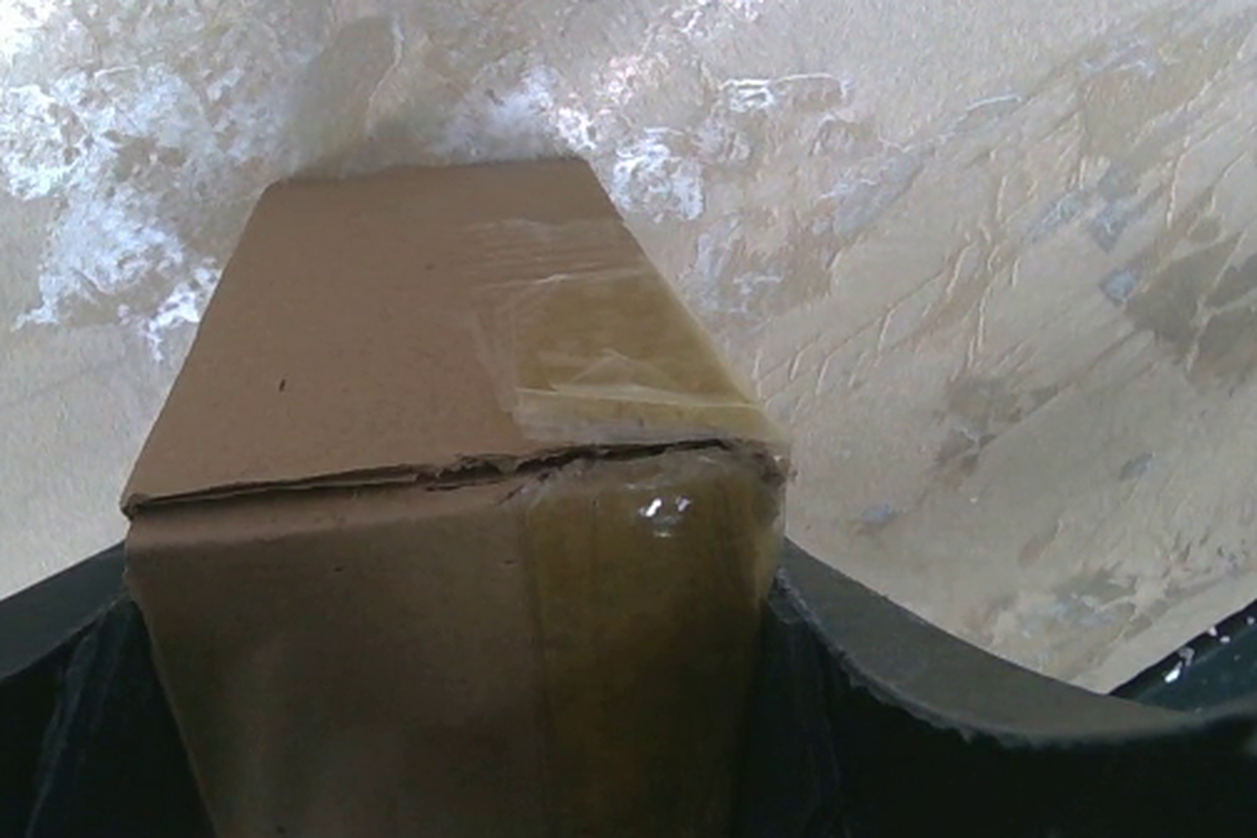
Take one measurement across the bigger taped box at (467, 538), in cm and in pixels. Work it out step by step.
Actual span ≈ 5.9 cm
Edge pixels: (130, 538), (776, 538)
Apparent span = 776 − 130 = 646 px
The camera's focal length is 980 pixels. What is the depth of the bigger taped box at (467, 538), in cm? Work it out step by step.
Depth = focal length × actual span / apparent span = 980 × 5.9 / 646 = 9.0 cm
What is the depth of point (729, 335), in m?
0.206
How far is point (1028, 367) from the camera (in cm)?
22.2
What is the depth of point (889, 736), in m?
0.061
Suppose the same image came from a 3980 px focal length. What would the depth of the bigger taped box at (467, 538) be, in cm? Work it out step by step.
Depth = focal length × actual span / apparent span = 3980 × 5.9 / 646 = 36.3 cm
